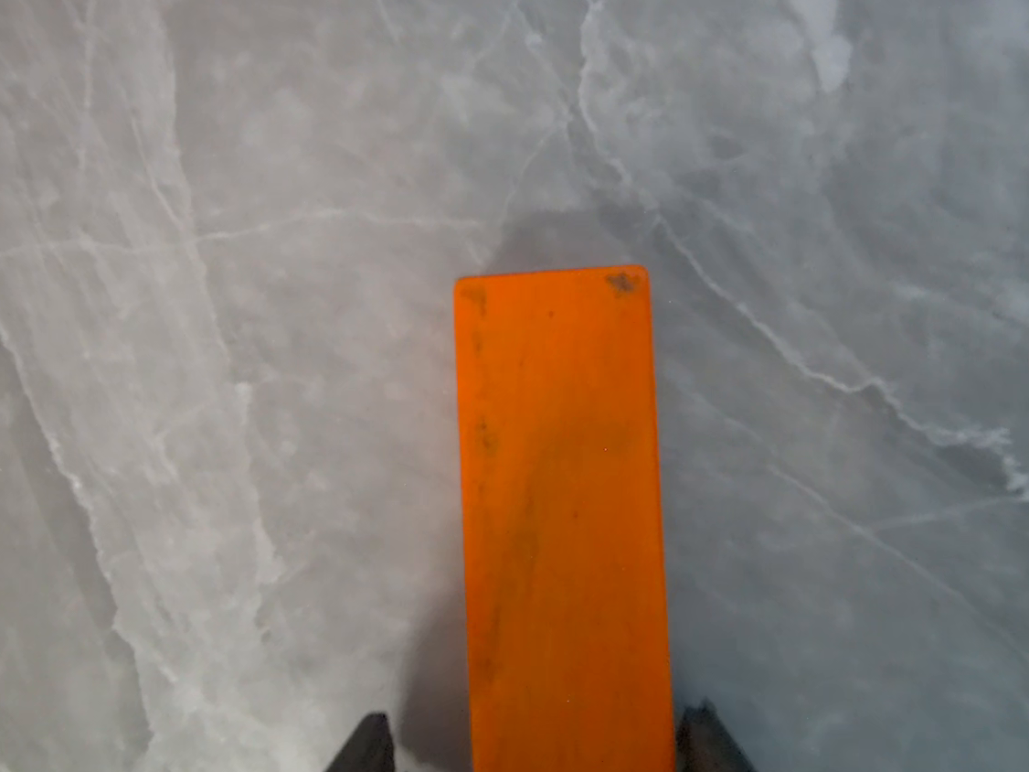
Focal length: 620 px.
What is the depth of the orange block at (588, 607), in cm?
8.5
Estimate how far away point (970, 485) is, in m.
0.099
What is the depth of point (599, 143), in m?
0.104
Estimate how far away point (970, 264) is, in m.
0.100
